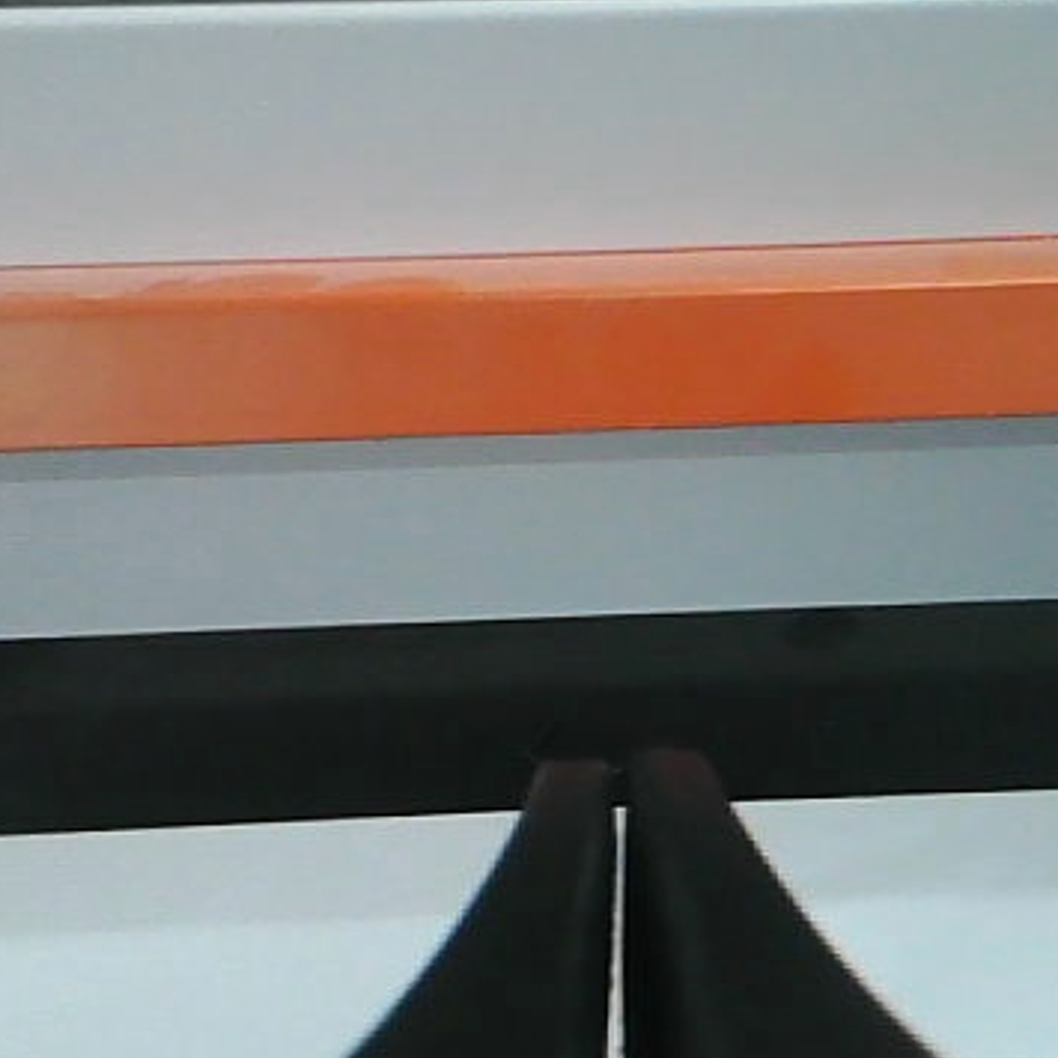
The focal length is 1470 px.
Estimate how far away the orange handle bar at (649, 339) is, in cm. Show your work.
Actual size ≈ 2.7 cm
Edge pixels: (647, 254), (652, 427)
Size in pixels = √((652 - 647)² + (427 - 254)²) = 173 px
Depth = focal length × actual size / size in pixels = 1470 × 2.7 / 173 = 22.9 cm
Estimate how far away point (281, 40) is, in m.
0.209
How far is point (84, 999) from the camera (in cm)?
23.1
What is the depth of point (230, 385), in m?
0.207
